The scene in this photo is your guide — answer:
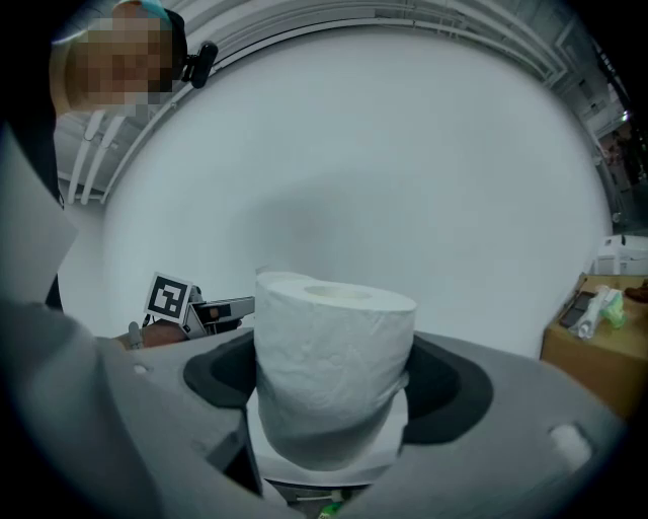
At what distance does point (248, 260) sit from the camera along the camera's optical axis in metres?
0.390

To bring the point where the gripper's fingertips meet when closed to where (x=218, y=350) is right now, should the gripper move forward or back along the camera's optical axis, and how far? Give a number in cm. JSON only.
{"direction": "back", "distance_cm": 5.8}

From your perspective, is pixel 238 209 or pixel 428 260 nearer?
pixel 428 260

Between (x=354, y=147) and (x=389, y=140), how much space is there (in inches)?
4.09

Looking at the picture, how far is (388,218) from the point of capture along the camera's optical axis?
13.49 inches

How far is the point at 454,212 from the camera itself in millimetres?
318

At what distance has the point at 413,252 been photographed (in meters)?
0.330

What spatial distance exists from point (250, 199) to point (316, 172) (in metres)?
0.200

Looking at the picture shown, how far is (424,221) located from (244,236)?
0.472m

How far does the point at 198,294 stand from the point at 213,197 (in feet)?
1.164

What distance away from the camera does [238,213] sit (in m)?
0.402

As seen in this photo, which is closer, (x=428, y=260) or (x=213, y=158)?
(x=428, y=260)

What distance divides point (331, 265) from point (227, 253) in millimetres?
304

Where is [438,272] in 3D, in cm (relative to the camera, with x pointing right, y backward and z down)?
(27.3, -31.8, 3.6)

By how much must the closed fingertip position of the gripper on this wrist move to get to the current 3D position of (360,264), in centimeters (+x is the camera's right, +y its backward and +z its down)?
(9.0, -24.1, -3.7)

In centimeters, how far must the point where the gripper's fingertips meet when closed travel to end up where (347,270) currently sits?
25.3

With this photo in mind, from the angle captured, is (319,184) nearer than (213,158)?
Yes

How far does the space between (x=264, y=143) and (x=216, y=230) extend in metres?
0.317

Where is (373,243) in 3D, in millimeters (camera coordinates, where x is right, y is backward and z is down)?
(111, -345, -31)

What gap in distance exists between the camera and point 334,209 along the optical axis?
14.26 inches

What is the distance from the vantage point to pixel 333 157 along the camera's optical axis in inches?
14.57

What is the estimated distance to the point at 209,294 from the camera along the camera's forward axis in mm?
407

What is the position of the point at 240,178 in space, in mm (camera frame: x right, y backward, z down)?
(-262, -408, -242)

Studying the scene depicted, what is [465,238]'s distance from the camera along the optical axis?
12.20 inches

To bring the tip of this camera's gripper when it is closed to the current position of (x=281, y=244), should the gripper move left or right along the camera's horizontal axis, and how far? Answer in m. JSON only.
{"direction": "left", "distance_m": 0.102}
